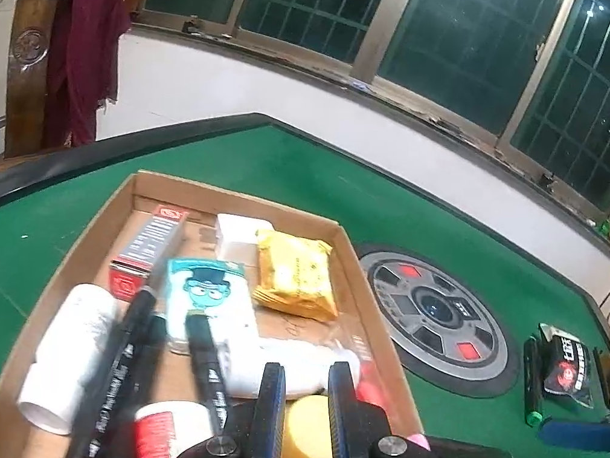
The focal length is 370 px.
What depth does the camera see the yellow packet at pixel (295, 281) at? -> 25.5 centimeters
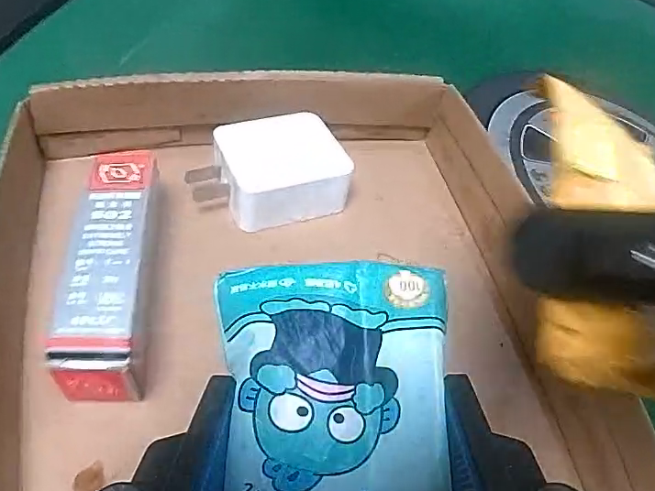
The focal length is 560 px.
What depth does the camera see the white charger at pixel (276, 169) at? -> 22.3 centimeters
